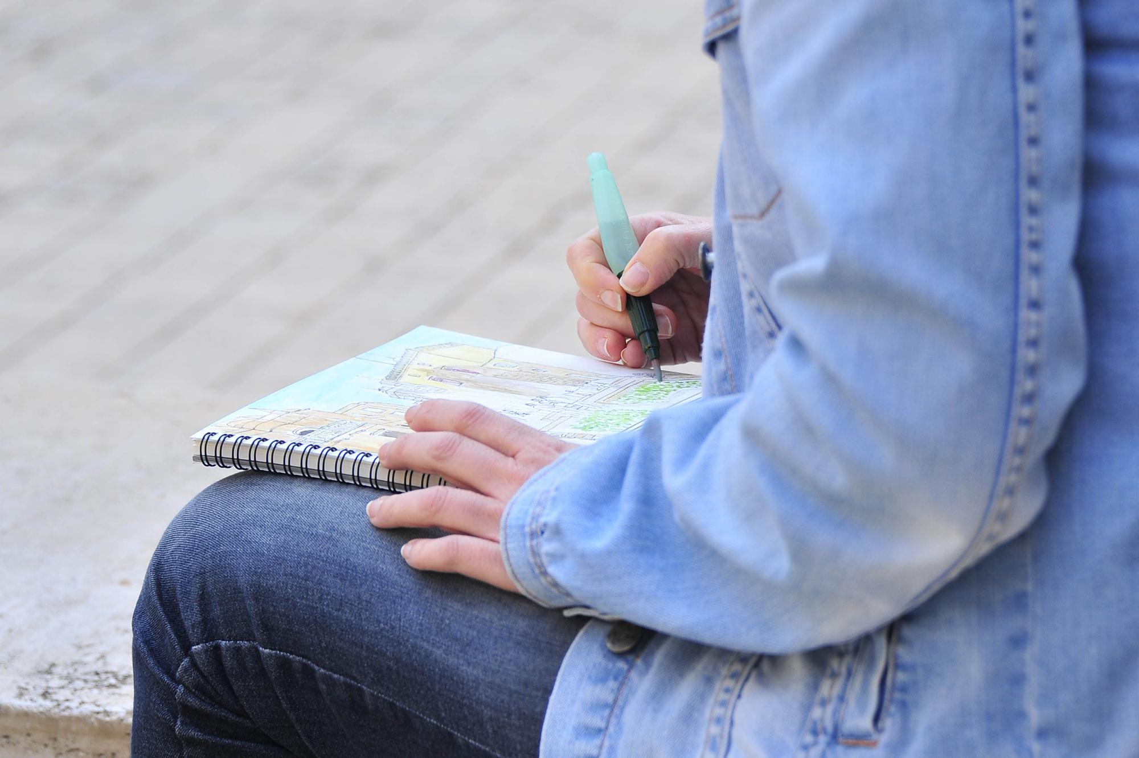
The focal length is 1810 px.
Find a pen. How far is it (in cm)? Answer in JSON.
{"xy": [623, 253], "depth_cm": 111.7}
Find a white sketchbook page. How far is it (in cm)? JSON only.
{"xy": [455, 375], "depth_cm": 106.6}
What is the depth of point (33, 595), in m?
1.395
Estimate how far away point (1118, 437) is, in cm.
73.1
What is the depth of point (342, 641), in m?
0.897
